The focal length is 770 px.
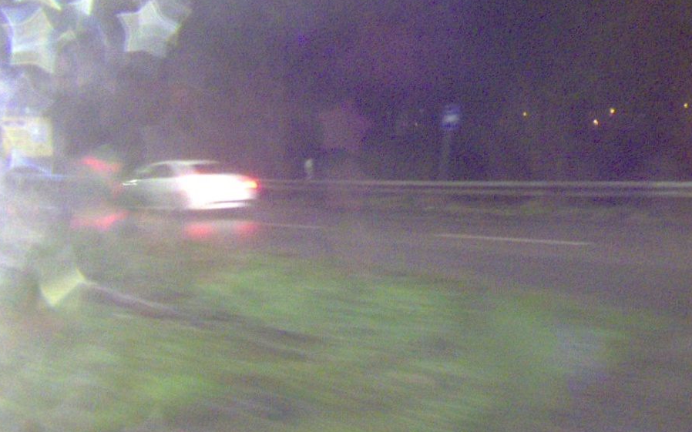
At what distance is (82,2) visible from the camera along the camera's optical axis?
9639 millimetres

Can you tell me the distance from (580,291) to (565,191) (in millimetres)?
9507

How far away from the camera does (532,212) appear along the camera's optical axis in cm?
1701

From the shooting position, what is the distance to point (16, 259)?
8.20 m

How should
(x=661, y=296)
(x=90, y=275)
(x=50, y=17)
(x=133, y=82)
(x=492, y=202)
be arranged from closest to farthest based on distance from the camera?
(x=661, y=296) → (x=90, y=275) → (x=50, y=17) → (x=492, y=202) → (x=133, y=82)

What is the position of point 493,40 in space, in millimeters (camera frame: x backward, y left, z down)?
(-39651, -7798, -8982)

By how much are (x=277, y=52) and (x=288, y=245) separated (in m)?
19.7

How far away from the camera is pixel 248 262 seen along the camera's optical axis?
29.7ft

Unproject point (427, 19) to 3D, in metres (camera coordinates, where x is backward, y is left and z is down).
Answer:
(-61.96, -6.69, -15.66)

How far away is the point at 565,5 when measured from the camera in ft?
71.2

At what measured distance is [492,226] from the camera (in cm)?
1545

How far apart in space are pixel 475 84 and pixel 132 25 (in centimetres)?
2190

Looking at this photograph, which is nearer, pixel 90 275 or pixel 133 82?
pixel 90 275

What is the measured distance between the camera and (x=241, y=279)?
25.6 ft

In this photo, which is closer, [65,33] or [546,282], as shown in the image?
[546,282]

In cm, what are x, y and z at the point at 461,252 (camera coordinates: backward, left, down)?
(-1059, -160, 50)

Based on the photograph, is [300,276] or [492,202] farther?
[492,202]

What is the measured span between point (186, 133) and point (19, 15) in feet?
83.9

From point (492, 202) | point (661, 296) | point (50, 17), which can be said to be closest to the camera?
point (661, 296)

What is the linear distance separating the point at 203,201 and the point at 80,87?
8818 mm

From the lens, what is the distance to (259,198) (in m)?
18.5

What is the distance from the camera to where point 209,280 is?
26.4 feet

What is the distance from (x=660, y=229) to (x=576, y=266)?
254 inches
